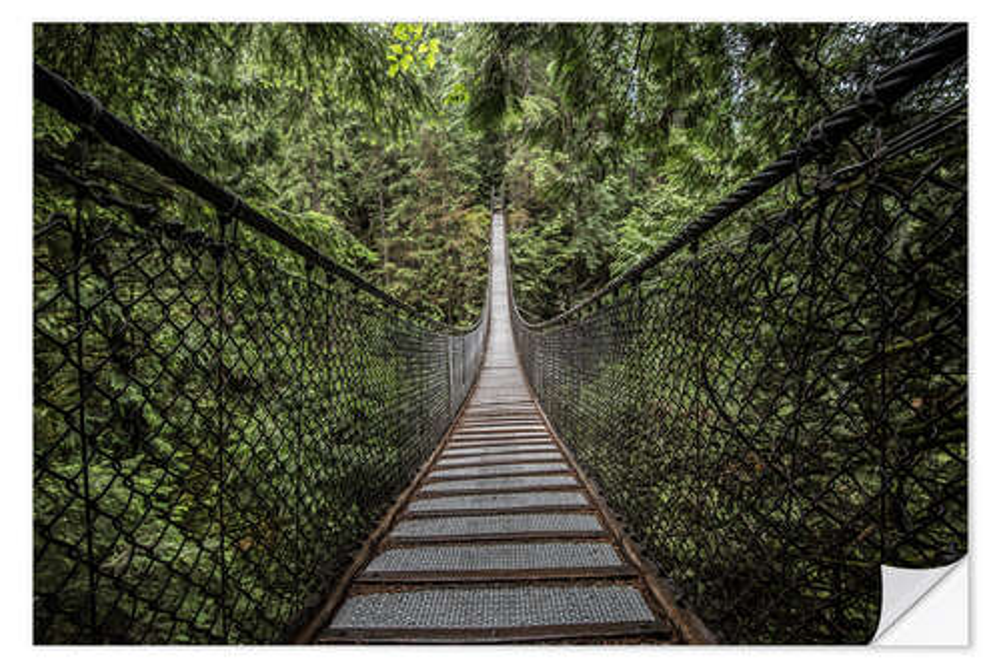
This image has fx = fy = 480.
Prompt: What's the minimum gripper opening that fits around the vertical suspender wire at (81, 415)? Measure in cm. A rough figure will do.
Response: 1

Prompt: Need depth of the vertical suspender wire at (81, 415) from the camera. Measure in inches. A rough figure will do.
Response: 42

